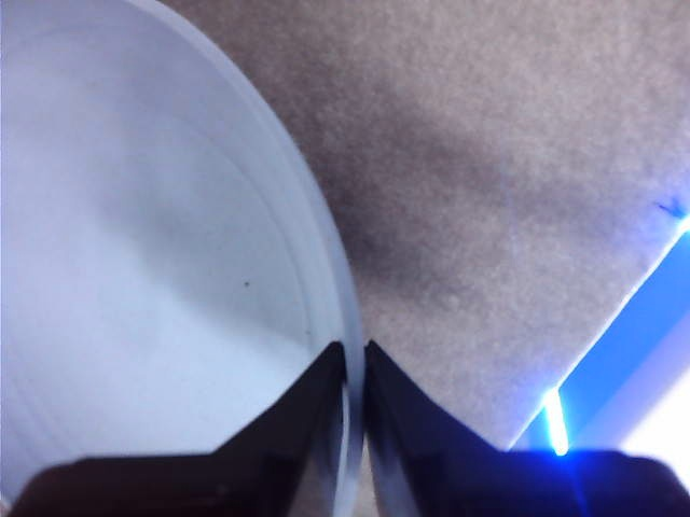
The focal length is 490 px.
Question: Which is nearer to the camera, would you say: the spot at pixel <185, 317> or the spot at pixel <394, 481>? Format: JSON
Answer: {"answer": "spot at pixel <394, 481>"}

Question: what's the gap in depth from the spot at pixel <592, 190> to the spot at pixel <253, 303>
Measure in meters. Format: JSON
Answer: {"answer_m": 0.022}

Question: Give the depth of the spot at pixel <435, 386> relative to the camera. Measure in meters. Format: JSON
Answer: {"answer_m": 0.171}

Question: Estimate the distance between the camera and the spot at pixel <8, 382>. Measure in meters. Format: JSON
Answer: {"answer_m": 0.188}

